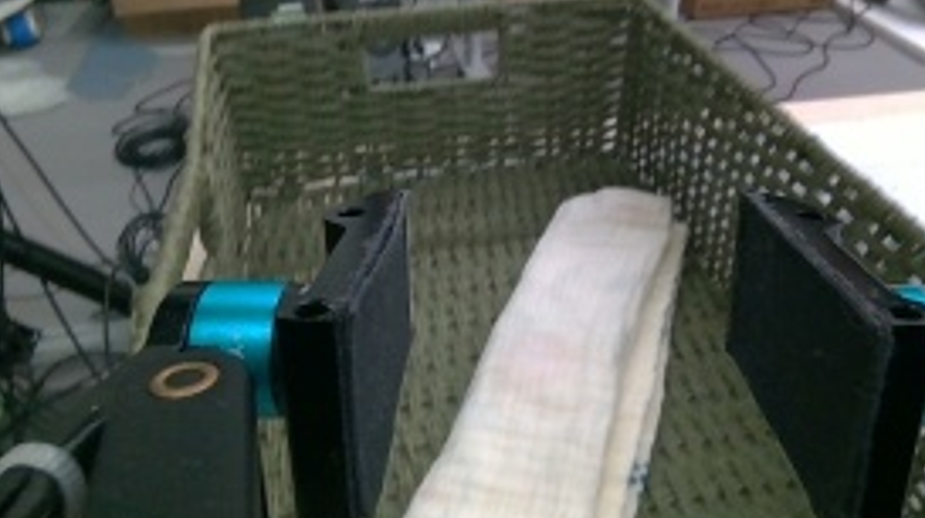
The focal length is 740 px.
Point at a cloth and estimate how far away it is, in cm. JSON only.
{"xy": [564, 380], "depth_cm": 31.4}
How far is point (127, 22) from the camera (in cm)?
244.0
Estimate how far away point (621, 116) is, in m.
0.49
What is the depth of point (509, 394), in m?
0.31
